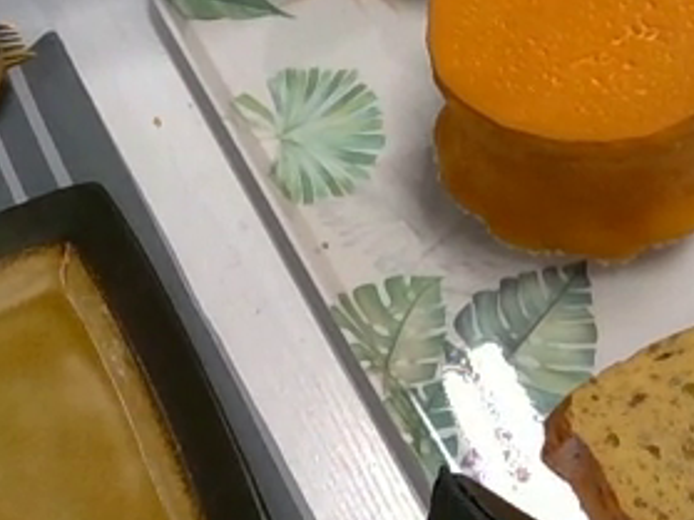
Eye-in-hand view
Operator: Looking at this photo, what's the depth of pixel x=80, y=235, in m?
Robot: 0.393 m
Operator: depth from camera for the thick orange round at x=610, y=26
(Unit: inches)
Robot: 13.1 in
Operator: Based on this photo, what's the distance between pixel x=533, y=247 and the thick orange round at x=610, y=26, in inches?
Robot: 3.3 in
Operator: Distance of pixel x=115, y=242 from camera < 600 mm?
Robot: Yes
